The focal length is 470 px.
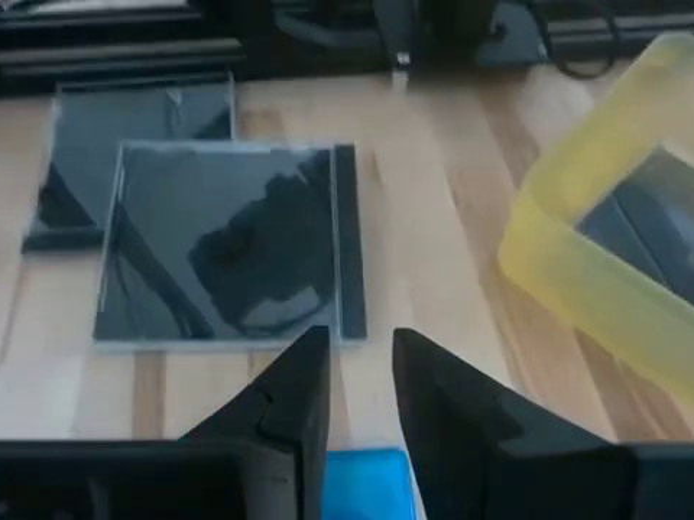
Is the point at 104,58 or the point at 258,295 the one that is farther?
the point at 104,58

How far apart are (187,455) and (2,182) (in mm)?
330

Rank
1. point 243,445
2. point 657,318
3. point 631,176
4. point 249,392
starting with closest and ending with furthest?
point 243,445 < point 249,392 < point 657,318 < point 631,176

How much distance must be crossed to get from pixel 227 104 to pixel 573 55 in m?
0.273

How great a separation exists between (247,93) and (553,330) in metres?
0.257

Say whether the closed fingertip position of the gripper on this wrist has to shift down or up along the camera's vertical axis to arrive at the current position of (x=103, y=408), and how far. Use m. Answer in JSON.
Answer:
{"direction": "down", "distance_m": 0.053}

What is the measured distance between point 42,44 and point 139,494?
0.405 metres

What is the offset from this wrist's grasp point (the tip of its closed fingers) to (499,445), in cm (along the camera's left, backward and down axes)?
(-1.5, 5.1, 0.4)

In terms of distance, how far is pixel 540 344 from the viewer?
25.8cm

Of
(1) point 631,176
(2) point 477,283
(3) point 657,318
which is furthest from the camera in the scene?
(1) point 631,176

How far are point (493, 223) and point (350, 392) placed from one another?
5.52 inches

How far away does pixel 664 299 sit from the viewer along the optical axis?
0.684 ft

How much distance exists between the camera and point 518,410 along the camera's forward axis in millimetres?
67

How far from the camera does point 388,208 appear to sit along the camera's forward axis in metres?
0.295

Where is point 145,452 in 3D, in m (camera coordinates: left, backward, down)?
(0.015, -0.033, 0.014)

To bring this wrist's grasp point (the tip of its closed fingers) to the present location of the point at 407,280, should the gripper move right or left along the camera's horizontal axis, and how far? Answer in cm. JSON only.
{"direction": "right", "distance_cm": 3.0}

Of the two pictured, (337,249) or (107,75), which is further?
(107,75)

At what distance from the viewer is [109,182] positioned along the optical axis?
287mm

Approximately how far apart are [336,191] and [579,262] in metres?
0.143

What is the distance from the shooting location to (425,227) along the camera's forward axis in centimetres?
29.1

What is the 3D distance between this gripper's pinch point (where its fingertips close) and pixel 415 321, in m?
0.153

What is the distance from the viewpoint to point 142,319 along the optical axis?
9.57 inches

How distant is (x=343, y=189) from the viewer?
0.299 m

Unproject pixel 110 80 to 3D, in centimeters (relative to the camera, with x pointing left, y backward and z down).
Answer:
(17.3, -33.1, -13.2)

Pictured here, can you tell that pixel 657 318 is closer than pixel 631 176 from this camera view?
Yes

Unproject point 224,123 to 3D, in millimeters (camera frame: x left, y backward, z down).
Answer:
(85, -321, -95)

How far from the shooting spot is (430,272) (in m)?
0.274
